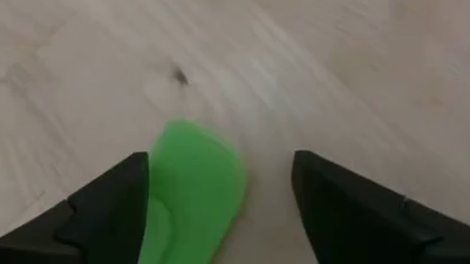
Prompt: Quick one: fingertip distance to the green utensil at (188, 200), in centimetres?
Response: ~1.4 cm.

